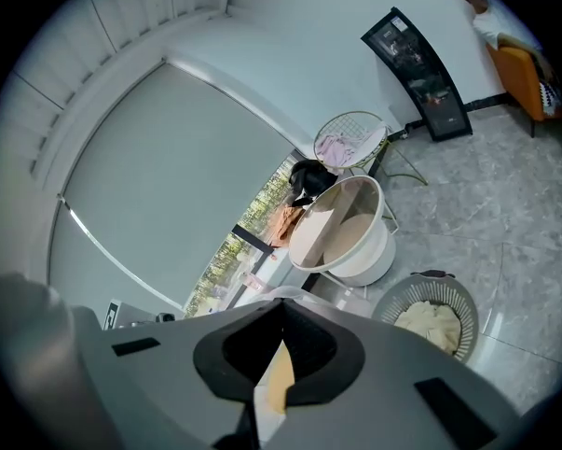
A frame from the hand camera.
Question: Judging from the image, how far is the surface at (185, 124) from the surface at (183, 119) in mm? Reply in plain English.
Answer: The actual distance between the surface at (185, 124) and the surface at (183, 119) is close to 53 mm.

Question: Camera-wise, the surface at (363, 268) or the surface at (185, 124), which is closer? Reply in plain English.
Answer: Checking the surface at (363, 268) against the surface at (185, 124), the one with less depth is the surface at (363, 268).

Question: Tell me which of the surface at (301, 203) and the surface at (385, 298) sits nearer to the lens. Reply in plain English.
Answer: Depth-wise, of the surface at (301, 203) and the surface at (385, 298), the nearer is the surface at (385, 298).

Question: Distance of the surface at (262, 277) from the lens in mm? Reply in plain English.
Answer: Looking through the camera, the surface at (262, 277) is about 1060 mm away.

